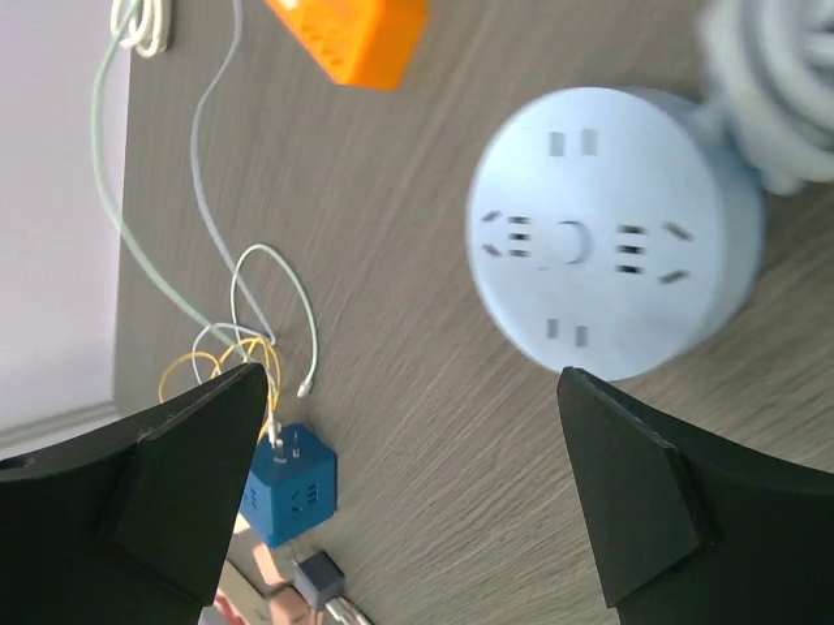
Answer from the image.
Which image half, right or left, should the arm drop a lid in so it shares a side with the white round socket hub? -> Right.
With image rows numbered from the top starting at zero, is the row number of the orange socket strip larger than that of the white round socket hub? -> No.
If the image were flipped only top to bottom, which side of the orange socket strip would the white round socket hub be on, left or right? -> Right.
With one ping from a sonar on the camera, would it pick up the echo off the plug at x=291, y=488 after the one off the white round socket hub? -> Yes.
